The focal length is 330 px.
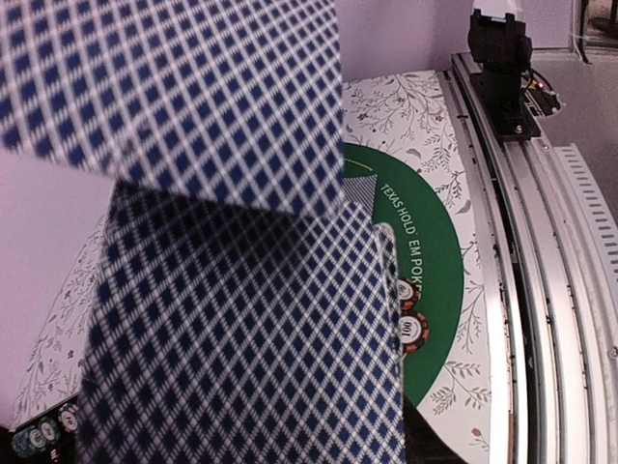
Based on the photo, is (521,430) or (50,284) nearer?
(521,430)

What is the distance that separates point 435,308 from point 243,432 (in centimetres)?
28.0

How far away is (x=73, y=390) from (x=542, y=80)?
889 mm

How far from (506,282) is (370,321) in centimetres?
29.7

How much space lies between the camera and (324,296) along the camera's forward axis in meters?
0.063

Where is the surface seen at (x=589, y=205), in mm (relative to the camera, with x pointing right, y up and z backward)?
(327, 25, -282)

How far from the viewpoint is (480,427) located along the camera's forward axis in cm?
20.7

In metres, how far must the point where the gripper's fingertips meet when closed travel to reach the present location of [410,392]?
0.197

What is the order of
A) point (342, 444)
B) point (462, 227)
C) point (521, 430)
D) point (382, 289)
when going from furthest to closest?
1. point (462, 227)
2. point (521, 430)
3. point (382, 289)
4. point (342, 444)

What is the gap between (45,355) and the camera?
1.379 ft

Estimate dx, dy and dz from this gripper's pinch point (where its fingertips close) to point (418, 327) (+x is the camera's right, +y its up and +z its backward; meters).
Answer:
(0.100, -0.038, -0.181)

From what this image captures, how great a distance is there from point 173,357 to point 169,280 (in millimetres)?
12

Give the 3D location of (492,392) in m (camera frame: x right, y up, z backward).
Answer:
(0.158, -0.140, -0.224)

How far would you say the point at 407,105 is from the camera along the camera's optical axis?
50.9 cm

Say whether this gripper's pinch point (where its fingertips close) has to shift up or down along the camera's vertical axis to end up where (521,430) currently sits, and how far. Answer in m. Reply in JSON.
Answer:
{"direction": "down", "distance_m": 0.120}

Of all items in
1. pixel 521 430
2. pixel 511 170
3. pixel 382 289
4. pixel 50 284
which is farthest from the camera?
pixel 50 284

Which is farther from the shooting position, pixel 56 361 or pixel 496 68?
pixel 56 361

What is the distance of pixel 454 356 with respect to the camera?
9.98 inches

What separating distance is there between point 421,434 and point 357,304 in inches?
1.37

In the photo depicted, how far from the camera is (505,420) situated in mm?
208

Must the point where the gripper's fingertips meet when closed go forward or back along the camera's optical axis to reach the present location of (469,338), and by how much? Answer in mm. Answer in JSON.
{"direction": "forward", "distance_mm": 164}

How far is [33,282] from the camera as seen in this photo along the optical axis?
467 millimetres

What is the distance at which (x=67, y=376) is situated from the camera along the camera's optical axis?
0.377m

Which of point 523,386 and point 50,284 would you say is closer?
point 523,386

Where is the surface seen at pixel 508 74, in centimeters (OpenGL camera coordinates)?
(28.8, 21.7, -37.4)

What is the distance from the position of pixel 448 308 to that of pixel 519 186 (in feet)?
0.599

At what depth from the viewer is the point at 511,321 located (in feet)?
0.878
